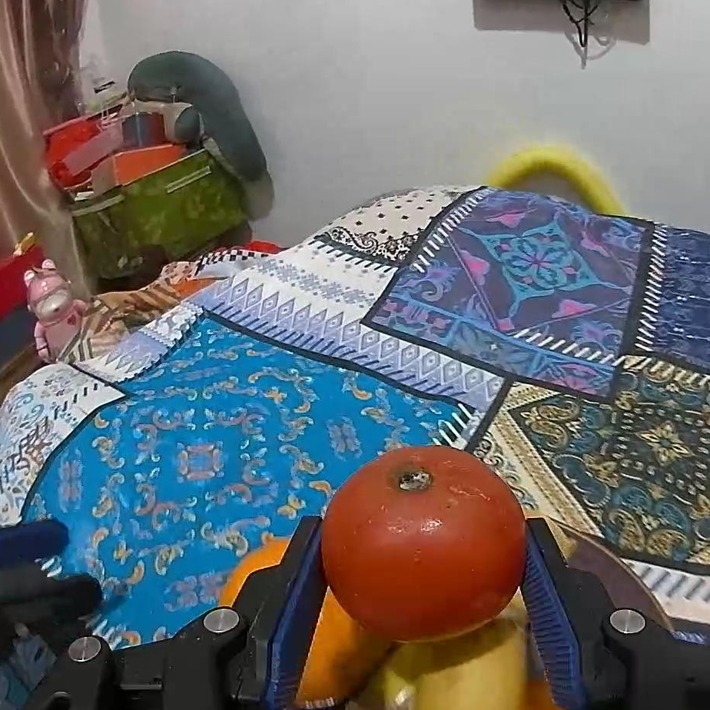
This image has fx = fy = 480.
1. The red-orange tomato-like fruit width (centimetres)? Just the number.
4.6
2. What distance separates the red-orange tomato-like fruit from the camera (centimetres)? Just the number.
9.5
